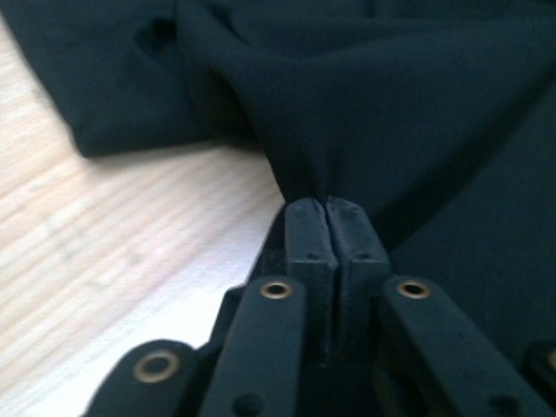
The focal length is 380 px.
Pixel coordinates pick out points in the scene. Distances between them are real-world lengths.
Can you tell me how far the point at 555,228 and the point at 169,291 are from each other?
14.7 cm

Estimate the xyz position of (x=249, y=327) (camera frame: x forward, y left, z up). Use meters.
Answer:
(0.063, 0.005, -0.020)

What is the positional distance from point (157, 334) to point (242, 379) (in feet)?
0.299

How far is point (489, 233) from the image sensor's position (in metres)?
0.139

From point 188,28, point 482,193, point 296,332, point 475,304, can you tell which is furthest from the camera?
point 188,28

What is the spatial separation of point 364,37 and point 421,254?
10.5 centimetres

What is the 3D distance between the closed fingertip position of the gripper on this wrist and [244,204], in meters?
0.049

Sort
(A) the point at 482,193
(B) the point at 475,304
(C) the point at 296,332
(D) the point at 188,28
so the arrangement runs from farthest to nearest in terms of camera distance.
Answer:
(D) the point at 188,28 → (A) the point at 482,193 → (B) the point at 475,304 → (C) the point at 296,332

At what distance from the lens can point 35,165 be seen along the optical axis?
0.544 feet

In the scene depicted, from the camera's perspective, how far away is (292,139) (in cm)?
13.3

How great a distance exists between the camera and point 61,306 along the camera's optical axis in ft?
0.452

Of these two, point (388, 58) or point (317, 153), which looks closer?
point (317, 153)

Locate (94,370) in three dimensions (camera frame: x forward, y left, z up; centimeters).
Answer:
(12.8, 6.2, -5.5)

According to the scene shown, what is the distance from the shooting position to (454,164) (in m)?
0.151

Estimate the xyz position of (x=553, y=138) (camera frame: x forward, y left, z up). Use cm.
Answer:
(16.5, -12.2, 3.1)

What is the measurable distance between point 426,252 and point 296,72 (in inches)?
3.27

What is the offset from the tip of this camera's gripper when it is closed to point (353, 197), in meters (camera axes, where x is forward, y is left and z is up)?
(0.020, -0.016, 0.012)

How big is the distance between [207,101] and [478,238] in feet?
0.400

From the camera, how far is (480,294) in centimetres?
12.4

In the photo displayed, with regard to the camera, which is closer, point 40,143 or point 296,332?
point 296,332

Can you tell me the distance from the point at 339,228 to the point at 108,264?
0.096 metres

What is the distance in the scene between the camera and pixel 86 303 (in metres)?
0.138

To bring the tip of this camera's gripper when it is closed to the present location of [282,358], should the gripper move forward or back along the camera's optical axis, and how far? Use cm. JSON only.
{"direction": "back", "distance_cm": 5.8}

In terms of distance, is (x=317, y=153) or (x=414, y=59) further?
(x=414, y=59)

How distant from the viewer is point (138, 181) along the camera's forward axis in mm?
161

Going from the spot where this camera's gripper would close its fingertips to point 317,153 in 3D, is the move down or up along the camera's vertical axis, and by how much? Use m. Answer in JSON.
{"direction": "up", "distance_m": 0.026}

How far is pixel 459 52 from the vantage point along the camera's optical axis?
0.543 feet
